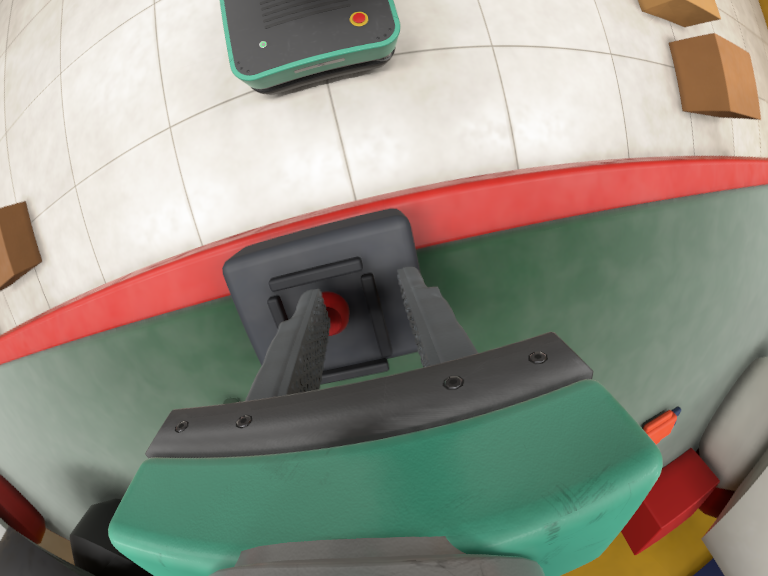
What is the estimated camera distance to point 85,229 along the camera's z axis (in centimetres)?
97.0

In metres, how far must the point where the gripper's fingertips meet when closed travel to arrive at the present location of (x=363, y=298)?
0.02

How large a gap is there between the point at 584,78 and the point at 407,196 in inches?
50.34

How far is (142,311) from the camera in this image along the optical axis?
0.851ft

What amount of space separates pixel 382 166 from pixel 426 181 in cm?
15.8

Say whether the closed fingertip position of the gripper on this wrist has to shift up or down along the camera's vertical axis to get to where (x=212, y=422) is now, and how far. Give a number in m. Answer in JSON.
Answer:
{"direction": "down", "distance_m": 0.029}

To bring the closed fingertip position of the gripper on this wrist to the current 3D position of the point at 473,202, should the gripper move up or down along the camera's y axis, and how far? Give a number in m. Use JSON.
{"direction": "up", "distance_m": 0.075}

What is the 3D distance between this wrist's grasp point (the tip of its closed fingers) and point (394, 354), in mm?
60

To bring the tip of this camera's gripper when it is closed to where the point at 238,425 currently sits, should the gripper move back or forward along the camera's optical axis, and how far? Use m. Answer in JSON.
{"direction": "back", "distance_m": 0.119}

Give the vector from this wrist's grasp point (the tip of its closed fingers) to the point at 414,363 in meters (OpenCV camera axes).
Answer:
(0.040, 0.064, 0.101)

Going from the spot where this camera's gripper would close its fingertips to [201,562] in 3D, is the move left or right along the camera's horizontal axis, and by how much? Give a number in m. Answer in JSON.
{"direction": "left", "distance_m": 0.019}

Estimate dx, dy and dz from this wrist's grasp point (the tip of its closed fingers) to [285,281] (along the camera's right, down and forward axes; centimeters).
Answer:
(-4.8, -0.9, 0.4)

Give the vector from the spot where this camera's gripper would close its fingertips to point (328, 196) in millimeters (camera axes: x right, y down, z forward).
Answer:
(-175, -314, 853)

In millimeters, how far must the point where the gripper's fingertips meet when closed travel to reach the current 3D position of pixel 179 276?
186

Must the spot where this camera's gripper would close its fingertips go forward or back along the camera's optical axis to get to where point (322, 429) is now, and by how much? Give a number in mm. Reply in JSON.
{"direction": "back", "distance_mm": 123}

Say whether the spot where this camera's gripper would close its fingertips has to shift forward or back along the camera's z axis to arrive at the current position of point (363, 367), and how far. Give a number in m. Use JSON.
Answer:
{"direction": "forward", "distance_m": 0.032}

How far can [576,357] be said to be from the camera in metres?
0.06

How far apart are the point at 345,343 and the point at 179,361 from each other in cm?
19.0

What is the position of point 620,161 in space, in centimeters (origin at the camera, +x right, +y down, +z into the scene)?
(24.9, -13.3, 25.5)

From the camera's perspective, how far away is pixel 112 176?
91.4cm
